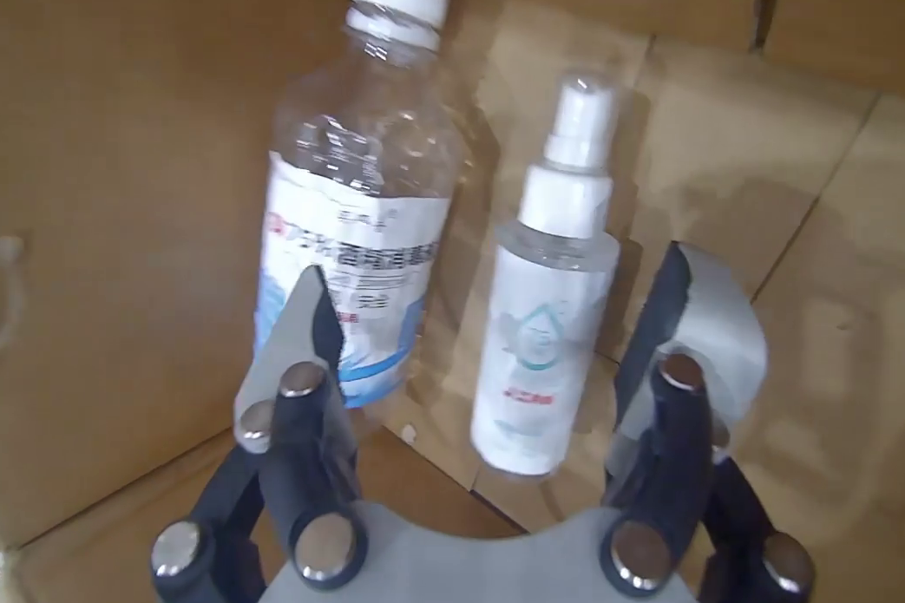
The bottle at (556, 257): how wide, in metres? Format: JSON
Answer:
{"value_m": 0.034}
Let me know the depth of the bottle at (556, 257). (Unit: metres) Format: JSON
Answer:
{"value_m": 0.117}
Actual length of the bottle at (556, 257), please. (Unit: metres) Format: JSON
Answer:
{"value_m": 0.128}
